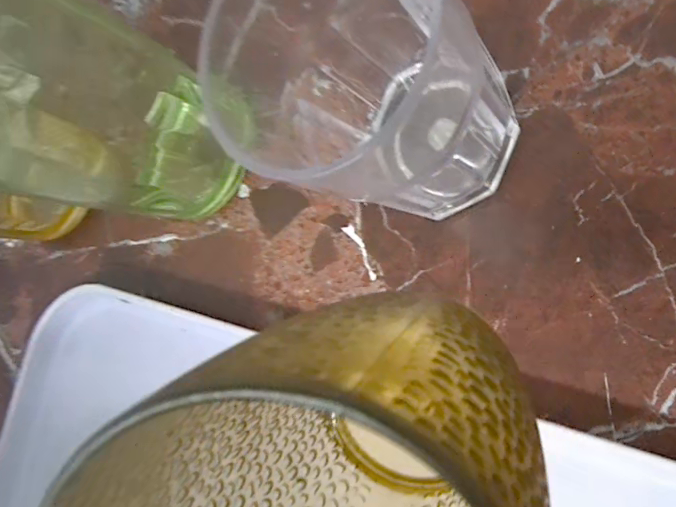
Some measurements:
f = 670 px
<question>Work out how far the surface at (419, 279) is from the camera's viewpoint.</question>
<answer>About 28 cm.</answer>
<question>Depth reading at the surface at (39, 43)?</question>
<answer>The camera is 25 cm from the surface at (39, 43).</answer>
<question>Estimate depth: the surface at (618, 461).</question>
<answer>Approximately 21 cm.</answer>
<question>How far away does the surface at (574, 170) sit from the point where this was shot?</question>
<answer>Roughly 25 cm.</answer>
<question>Depth of the surface at (660, 49) from the viewer?</question>
<answer>About 23 cm from the camera.</answer>
